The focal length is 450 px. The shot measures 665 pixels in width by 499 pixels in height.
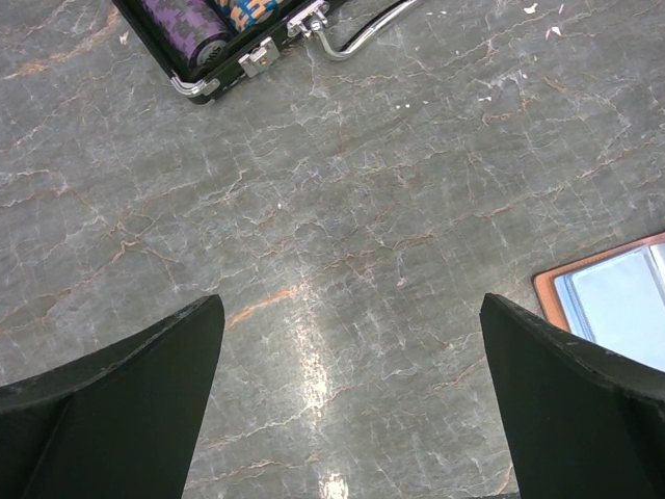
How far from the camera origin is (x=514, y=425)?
0.385 feet

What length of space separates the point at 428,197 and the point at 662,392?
0.268 m

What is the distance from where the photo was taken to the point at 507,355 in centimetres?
12.2

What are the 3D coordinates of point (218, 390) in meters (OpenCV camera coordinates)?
(-0.084, 0.104, 0.338)

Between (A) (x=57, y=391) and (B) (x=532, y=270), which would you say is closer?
(A) (x=57, y=391)

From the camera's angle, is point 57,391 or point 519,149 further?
point 519,149

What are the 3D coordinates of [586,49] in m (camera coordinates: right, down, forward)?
(0.189, -0.149, 0.323)

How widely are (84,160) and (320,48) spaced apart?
0.202 meters

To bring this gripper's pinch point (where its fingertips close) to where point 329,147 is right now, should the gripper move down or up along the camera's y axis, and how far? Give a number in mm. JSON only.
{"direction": "up", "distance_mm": 96}

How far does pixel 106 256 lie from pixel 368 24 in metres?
0.265

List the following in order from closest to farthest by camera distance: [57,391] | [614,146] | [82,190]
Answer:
[57,391]
[614,146]
[82,190]

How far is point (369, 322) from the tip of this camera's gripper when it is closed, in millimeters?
184

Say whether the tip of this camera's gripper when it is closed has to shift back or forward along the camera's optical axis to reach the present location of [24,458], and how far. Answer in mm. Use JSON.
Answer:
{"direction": "back", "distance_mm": 87}

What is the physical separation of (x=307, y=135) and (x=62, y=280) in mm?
218

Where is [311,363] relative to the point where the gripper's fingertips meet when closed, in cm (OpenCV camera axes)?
(-2.2, 6.5, 18.2)

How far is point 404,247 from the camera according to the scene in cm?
32.9

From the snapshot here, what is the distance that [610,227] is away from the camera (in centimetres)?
31.4

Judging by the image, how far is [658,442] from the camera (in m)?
0.061

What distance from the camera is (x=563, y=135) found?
321 mm

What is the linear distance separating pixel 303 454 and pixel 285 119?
0.250 meters

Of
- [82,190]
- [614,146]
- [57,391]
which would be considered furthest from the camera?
[82,190]

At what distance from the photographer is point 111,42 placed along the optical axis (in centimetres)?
36.2

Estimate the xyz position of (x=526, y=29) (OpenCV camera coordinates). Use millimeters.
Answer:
(145, -165, 328)

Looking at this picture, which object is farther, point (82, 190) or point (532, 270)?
point (82, 190)

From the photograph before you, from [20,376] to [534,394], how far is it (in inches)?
15.19

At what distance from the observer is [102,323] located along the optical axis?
0.350 meters

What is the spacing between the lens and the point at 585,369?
0.083 m
